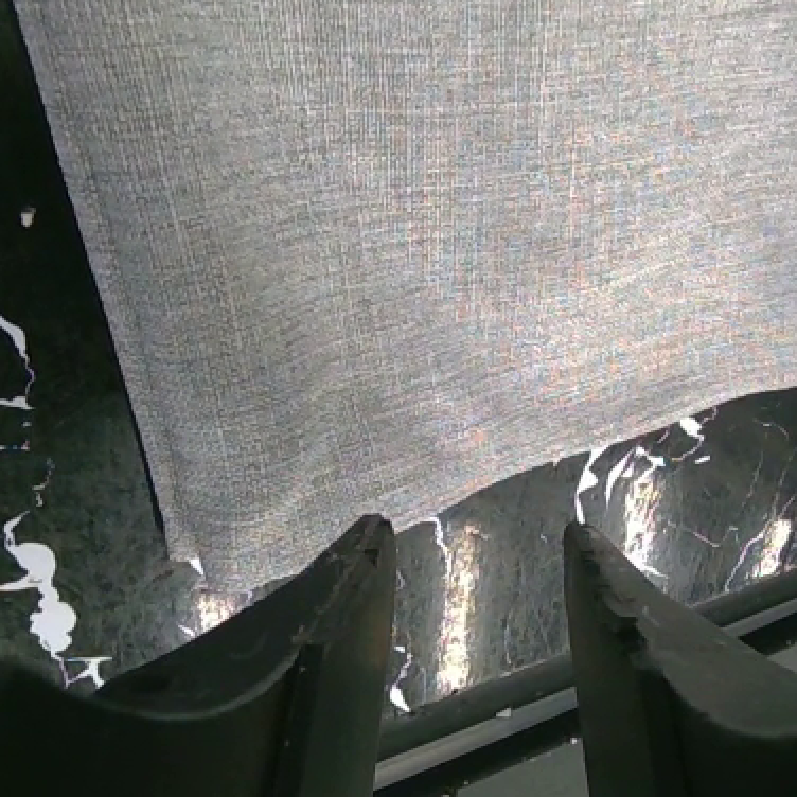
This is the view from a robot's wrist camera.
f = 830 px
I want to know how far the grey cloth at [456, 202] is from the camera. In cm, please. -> Around 17.0 centimetres.
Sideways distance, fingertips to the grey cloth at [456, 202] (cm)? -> 0.6 centimetres left.
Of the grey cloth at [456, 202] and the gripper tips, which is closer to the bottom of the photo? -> The gripper tips.
